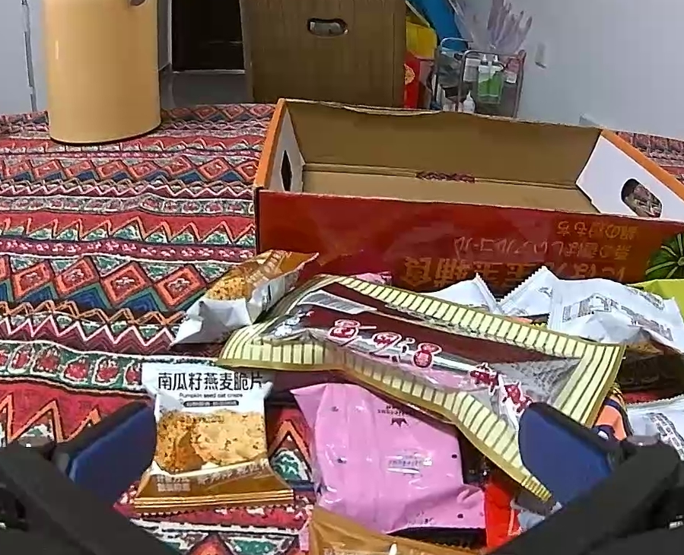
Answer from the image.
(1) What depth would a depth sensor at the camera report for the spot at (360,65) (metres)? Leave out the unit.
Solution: 1.226
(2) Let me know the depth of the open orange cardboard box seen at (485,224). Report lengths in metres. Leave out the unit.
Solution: 0.323
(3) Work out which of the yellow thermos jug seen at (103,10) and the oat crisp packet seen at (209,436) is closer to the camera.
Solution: oat crisp packet
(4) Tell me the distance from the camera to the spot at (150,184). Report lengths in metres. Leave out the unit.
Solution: 0.484
